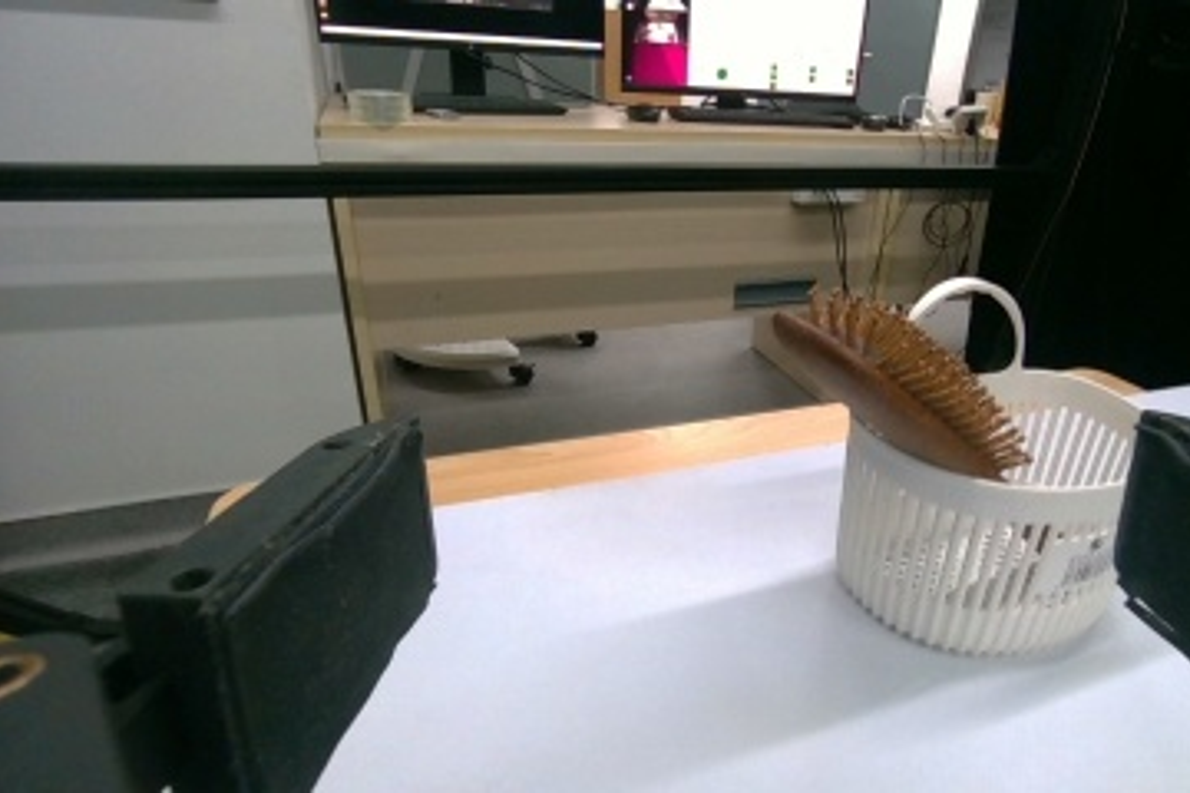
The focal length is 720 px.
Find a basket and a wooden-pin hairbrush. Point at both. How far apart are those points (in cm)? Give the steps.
Basket: at (973, 553), depth ≈ 31.6 cm
Wooden-pin hairbrush: at (910, 388), depth ≈ 28.2 cm
Difference in the image plane ≈ 8.2 cm
Depth difference = 31.6 − 28.2 = 3.4 cm
Straight-line distance = √(difference in the image plane² + depth difference²) = √(8.2² + 3.4²) = 8.9 cm
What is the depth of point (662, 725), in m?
0.300
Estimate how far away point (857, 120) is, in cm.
174.9
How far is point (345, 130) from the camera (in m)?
1.200
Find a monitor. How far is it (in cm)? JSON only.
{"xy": [742, 54], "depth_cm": 174.0}
